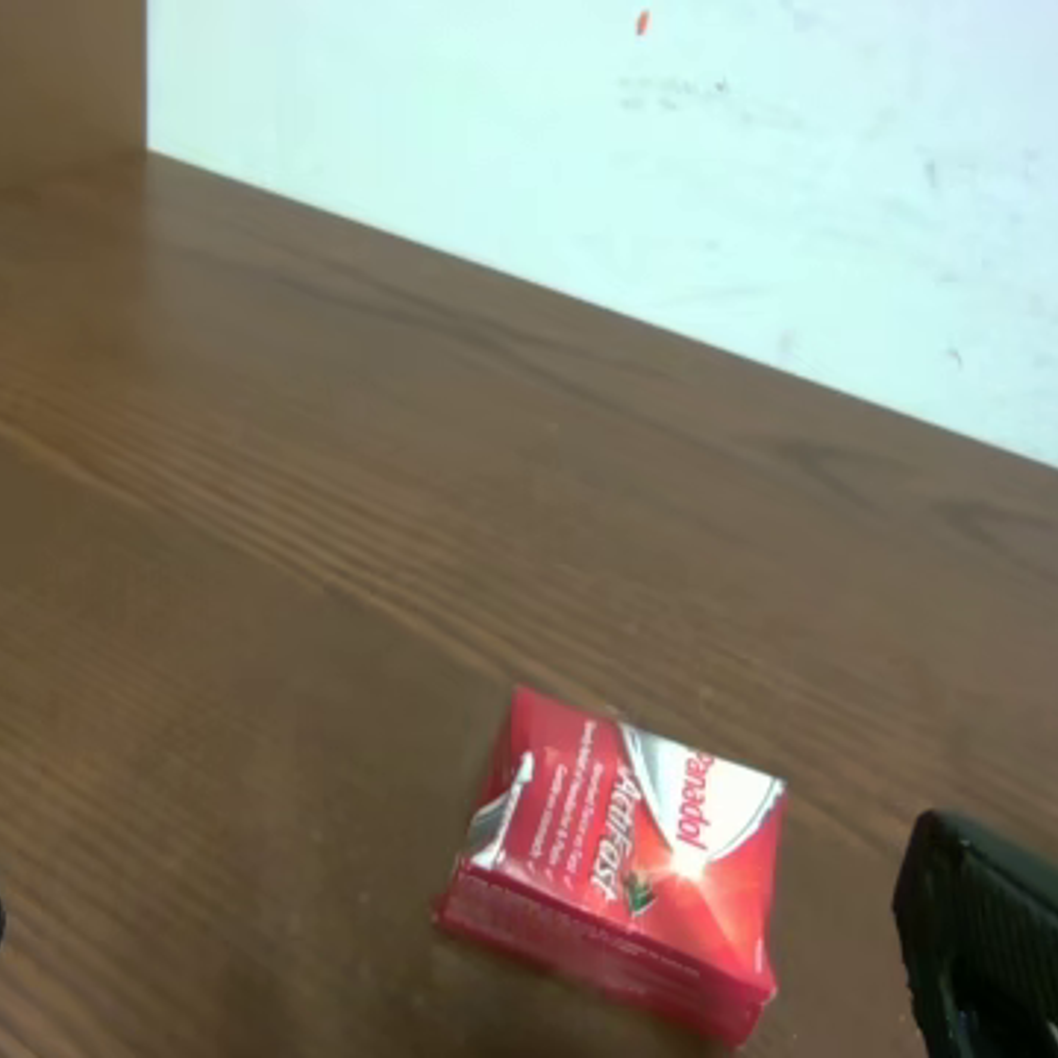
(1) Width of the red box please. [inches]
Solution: approximately 3.1 in
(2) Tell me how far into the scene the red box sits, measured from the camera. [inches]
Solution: approximately 9.8 in
